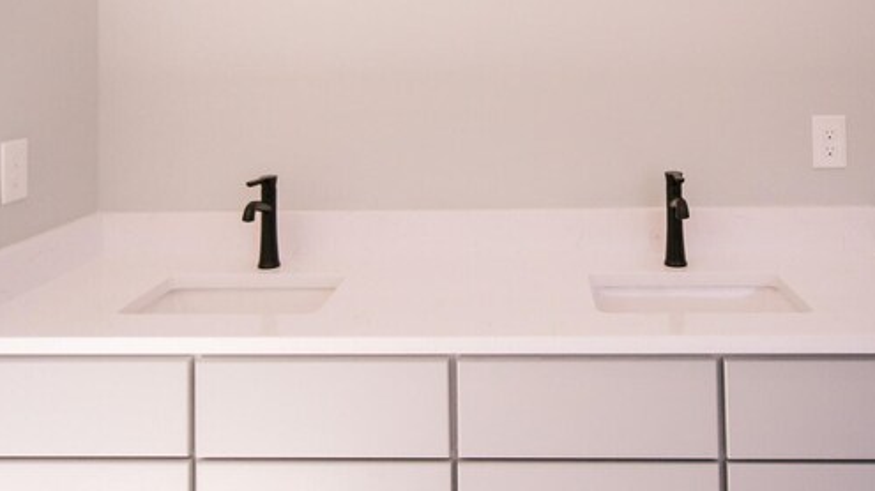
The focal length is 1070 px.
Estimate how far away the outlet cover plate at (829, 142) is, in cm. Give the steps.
Opposite edges: (829, 115), (829, 170)
Actual size: about 11.8 cm
Apparent size = 170 - 115 = 55 px
Depth = focal length * actual size / apparent size = 1070 * 11.8 / 55 = 229.6 cm
